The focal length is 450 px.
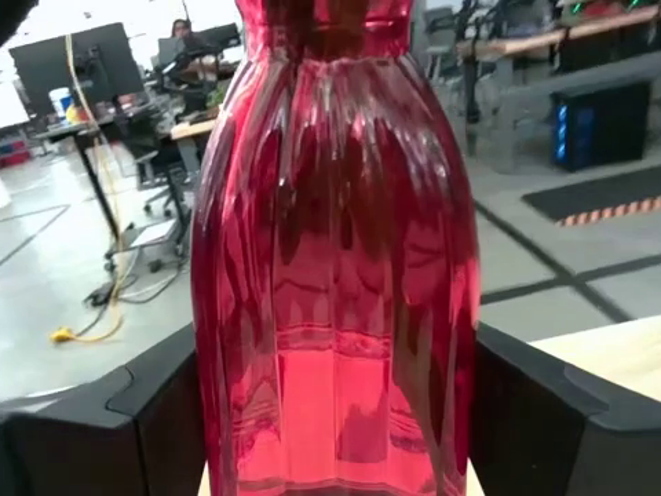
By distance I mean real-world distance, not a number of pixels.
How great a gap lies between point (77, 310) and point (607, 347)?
9.351 feet

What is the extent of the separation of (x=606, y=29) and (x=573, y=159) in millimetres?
849

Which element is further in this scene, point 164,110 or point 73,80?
point 164,110

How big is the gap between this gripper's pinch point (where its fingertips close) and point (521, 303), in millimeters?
1965

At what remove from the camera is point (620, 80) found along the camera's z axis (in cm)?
292.9

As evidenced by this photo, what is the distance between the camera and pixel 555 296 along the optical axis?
74.84 inches

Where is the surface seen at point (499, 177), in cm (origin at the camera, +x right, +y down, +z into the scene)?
(112.2, -47.6, 310.3)

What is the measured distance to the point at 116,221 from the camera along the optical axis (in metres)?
3.351

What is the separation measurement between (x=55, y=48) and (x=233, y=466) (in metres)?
3.140

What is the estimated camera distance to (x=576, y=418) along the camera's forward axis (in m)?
0.061

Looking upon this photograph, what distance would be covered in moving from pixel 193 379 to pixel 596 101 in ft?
10.865

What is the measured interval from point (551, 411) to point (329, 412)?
0.037 meters

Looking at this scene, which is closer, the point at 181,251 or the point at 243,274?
the point at 243,274

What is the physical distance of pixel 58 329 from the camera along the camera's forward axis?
2373mm

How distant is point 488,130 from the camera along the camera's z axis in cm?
342.7

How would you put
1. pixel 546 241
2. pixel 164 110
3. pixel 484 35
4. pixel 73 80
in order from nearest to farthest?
pixel 546 241, pixel 73 80, pixel 164 110, pixel 484 35

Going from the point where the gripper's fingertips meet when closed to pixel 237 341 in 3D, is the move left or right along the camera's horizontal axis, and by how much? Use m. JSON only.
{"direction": "left", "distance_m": 0.017}

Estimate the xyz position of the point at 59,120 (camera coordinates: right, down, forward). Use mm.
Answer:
(-1667, -785, 2599)

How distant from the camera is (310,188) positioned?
74mm

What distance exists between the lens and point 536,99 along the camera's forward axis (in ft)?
10.279

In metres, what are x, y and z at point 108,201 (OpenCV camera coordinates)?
(-1.649, -0.342, 3.163)

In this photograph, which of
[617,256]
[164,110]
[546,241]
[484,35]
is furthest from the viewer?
[484,35]

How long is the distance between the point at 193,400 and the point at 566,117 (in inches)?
127.80

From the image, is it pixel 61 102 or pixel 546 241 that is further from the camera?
pixel 61 102

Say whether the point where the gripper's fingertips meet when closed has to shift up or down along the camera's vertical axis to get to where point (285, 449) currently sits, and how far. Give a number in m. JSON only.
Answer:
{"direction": "down", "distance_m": 0.019}

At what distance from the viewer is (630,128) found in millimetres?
2874

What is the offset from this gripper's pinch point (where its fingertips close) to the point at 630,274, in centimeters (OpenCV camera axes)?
(123.3, 9.2, 183.7)
